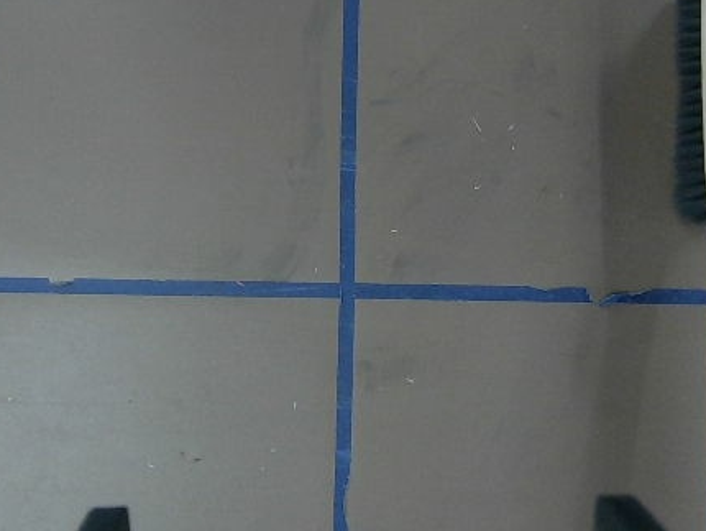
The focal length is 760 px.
depth of pixel column 238, row 258
[millimetres] Roughly is fine. Number only. 479
Camera-to-pixel column 563, row 397 range in millimetres? Roughly is fine. Number only. 494
What's the distance between pixel column 506, row 92 and pixel column 122, row 28 in millimetres? Roughly is fine. Number only. 246
